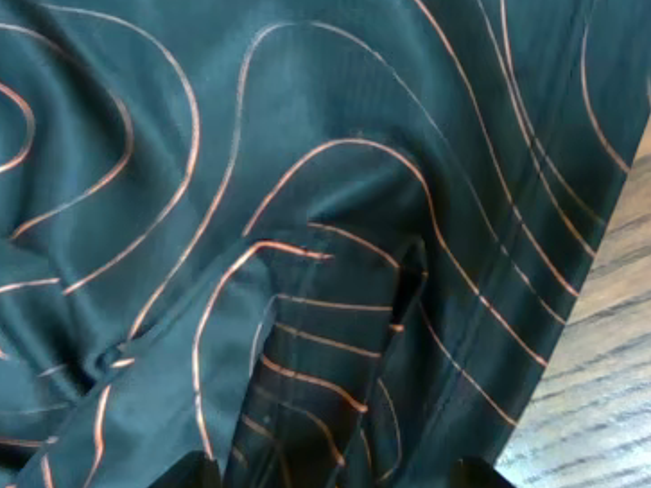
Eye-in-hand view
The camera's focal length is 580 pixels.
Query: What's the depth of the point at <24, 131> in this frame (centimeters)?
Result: 14.0 cm.
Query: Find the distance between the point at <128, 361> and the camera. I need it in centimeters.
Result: 14.6 cm.
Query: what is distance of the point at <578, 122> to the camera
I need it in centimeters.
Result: 11.9 cm.
